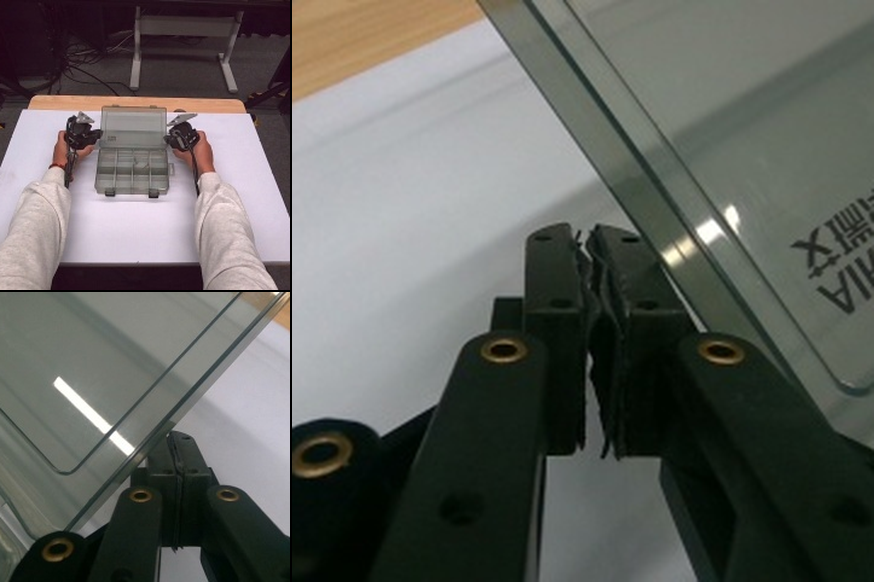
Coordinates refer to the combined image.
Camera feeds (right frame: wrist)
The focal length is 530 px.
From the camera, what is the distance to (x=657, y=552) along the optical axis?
0.336 feet

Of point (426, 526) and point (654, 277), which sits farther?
point (654, 277)

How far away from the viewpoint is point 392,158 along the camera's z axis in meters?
0.155

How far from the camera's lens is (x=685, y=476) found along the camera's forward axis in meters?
0.077

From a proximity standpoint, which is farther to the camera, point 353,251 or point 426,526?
point 353,251

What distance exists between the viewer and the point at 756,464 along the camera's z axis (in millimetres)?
57

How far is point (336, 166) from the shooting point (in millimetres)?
153

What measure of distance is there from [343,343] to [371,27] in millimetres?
167

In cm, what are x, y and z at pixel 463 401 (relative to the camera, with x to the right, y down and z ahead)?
(-1.5, 1.4, 6.6)

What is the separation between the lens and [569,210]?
0.478ft

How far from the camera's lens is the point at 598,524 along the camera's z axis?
104 mm

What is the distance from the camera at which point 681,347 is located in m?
0.079

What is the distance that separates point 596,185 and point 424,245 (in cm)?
5.2

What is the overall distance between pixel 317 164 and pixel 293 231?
0.085 feet

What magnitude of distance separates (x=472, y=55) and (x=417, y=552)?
17.6 centimetres

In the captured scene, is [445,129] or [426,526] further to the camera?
[445,129]

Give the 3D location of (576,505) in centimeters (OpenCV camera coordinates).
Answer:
(-0.1, 4.3, 10.6)
